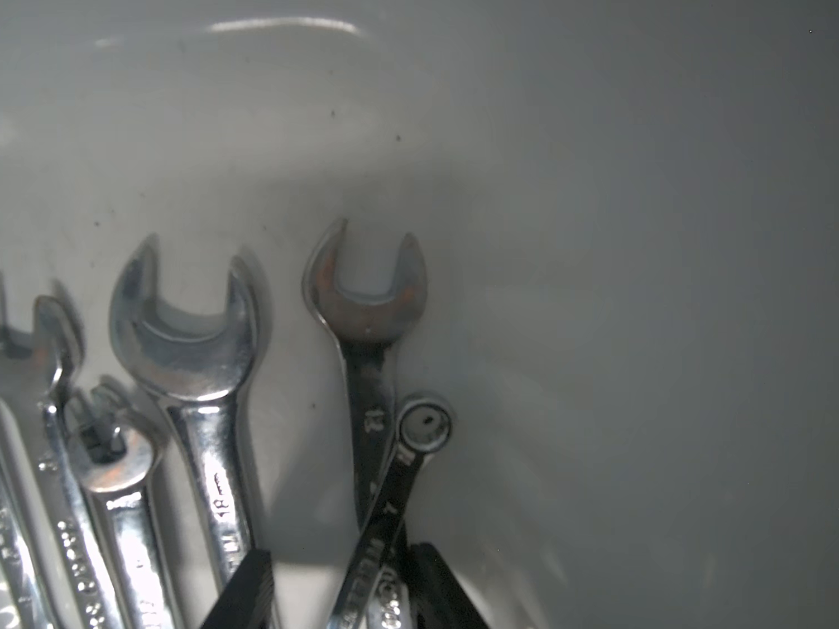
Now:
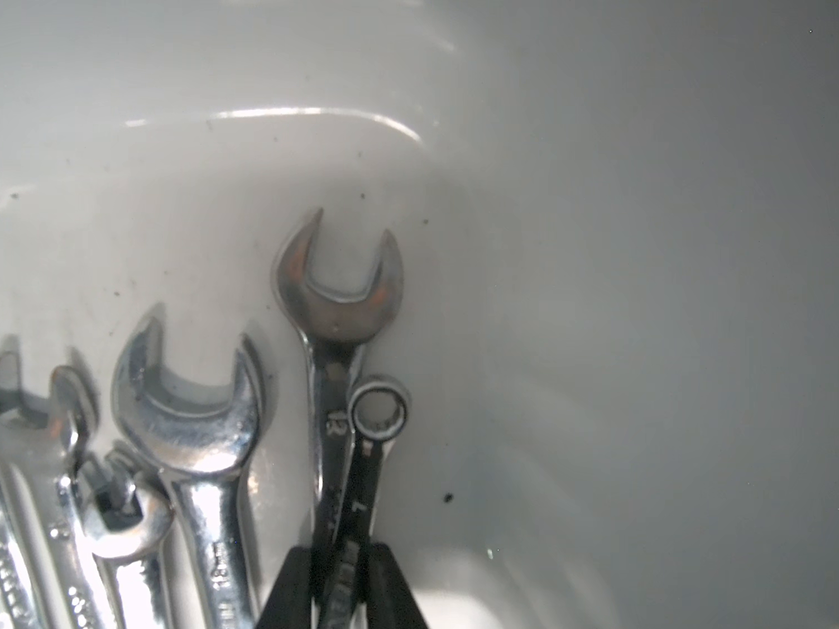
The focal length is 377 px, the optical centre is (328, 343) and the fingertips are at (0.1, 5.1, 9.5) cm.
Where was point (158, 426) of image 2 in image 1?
[154, 350]
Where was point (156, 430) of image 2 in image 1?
[151, 354]
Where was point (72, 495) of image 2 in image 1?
[59, 429]
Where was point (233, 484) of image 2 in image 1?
[231, 410]
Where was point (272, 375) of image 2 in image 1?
[266, 302]
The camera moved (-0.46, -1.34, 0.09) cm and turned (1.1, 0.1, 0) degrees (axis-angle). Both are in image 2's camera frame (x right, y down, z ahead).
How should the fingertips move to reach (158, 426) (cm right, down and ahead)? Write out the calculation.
In image 1: (154, 350)
Lens distortion: small, but non-square pixels can throw off triangulation
Depth by eye ≈ 8.9 cm
Right of the camera ≈ -4.0 cm
Down from the camera ≈ 1.8 cm
Offset = (right, down, depth) - fingertips = (-4.0, 1.8, 8.9) - (0.1, 5.1, 9.5) = (-4.1, -3.3, -0.6) cm
Is that point where the fingertips would close? no
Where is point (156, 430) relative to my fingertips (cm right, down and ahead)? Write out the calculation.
In image 1: (151, 354)
Lens distortion: small, but non-square pixels can throw off triangulation
Depth by eye ≈ 8.9 cm
Right of the camera ≈ -4.1 cm
Down from the camera ≈ 1.9 cm
Offset = (right, down, depth) - fingertips = (-4.1, 1.9, 8.9) - (0.1, 5.1, 9.5) = (-4.2, -3.2, -0.6) cm
Is that point where the fingertips would close? no
